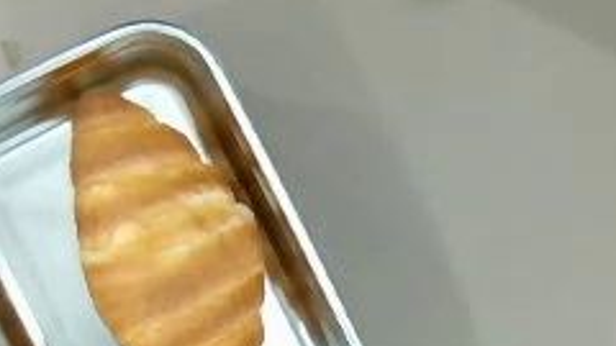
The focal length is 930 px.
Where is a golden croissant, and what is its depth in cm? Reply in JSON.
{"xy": [168, 237], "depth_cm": 33.9}
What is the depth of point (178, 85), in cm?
37.3
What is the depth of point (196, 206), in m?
0.34
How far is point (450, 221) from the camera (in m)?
0.40
